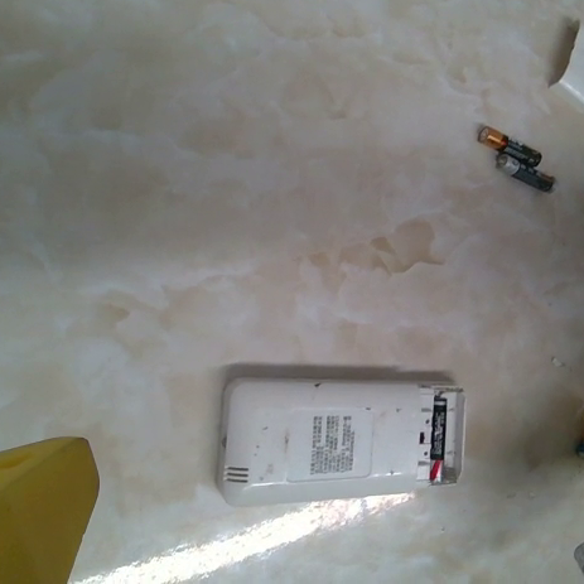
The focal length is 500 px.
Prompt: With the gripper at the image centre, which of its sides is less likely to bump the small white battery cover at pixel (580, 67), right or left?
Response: left

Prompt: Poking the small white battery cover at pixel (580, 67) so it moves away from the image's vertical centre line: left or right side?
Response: left

